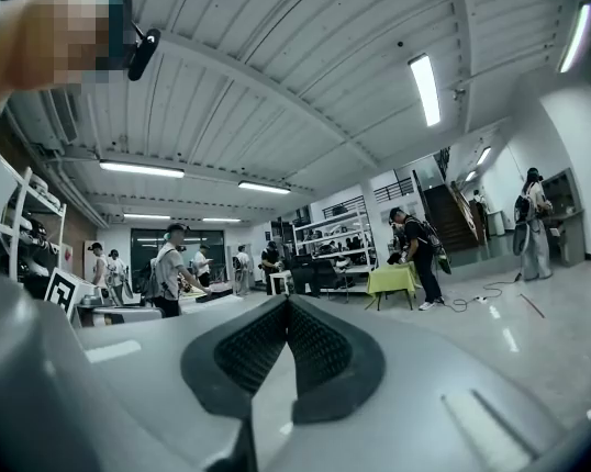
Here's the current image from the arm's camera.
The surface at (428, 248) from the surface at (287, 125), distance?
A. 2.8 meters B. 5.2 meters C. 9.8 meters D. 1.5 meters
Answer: A
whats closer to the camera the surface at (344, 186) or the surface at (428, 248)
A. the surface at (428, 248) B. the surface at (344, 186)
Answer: A
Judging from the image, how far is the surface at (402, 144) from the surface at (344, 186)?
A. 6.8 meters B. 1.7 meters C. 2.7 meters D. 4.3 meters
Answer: B
